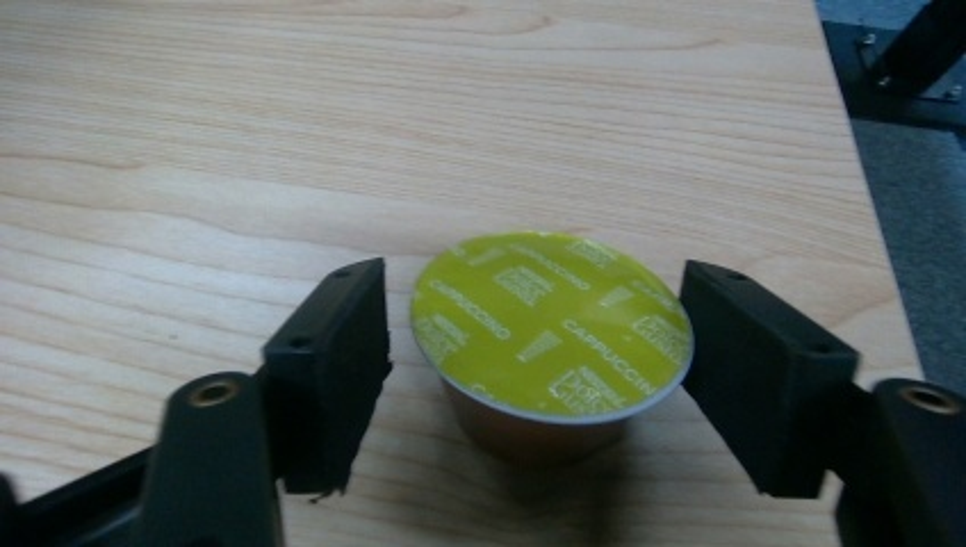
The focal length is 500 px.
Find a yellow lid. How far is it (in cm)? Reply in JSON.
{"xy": [552, 327], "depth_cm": 7.9}
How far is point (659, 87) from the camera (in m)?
0.176
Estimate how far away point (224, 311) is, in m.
0.129
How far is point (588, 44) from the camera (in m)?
0.186
